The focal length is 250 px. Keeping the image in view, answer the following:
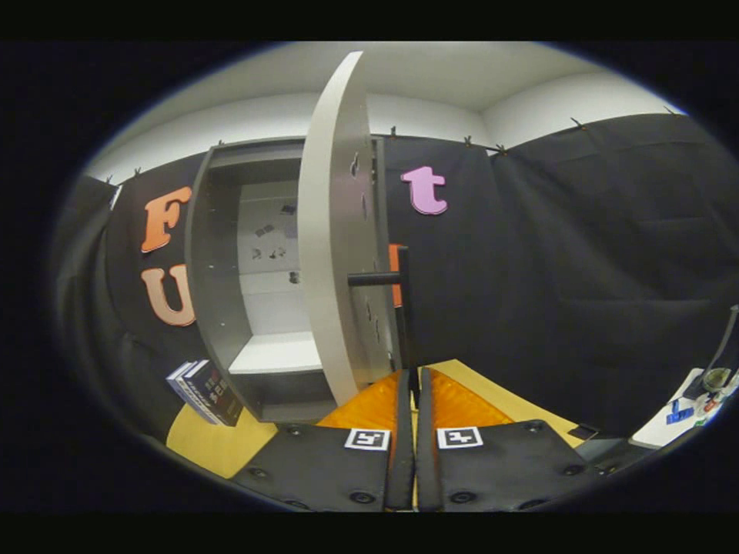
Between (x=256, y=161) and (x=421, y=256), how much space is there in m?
0.757

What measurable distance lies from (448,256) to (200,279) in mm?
923

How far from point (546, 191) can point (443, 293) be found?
2.408 ft

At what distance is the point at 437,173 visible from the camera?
105.1 centimetres

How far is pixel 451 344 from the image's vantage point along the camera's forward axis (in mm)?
1046

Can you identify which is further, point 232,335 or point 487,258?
point 487,258

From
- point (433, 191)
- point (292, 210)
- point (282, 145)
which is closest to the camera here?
point (282, 145)

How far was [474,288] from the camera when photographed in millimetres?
1051

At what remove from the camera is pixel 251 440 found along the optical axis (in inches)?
21.71

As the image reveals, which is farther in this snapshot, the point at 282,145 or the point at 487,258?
the point at 487,258

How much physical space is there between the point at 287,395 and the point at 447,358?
71.6 centimetres

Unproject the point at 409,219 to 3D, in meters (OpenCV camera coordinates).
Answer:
(0.164, -0.278, 1.028)

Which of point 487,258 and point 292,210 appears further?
point 487,258

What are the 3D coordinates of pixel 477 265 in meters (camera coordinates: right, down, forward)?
(0.481, -0.061, 1.055)

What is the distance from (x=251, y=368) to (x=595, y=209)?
1.298 metres

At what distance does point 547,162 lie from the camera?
83.9cm

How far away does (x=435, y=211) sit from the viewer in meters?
1.038

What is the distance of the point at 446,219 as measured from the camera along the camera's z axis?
1.046m

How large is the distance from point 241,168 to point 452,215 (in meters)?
0.874

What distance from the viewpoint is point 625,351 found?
539 mm

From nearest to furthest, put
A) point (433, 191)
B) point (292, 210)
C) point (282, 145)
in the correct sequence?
1. point (282, 145)
2. point (292, 210)
3. point (433, 191)

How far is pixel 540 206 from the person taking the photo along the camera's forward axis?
0.908 m

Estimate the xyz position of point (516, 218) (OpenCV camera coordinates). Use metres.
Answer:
(0.693, -0.333, 1.033)
